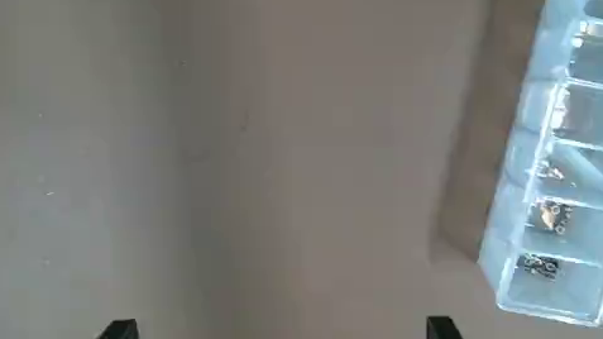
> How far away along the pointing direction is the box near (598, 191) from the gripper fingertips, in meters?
0.311
